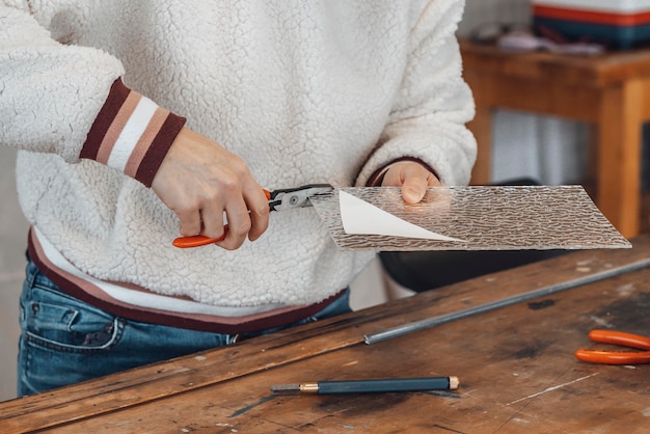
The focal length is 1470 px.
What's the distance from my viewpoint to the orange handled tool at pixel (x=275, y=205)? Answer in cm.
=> 154 cm
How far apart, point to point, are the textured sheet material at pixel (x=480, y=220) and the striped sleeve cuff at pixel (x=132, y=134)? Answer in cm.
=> 36 cm
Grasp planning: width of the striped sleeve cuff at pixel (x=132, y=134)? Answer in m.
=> 0.08 m
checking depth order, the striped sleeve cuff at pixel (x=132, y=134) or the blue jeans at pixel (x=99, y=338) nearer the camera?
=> the striped sleeve cuff
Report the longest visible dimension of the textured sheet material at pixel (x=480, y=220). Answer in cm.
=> 32 cm
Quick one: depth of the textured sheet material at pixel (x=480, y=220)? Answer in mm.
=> 1495 mm
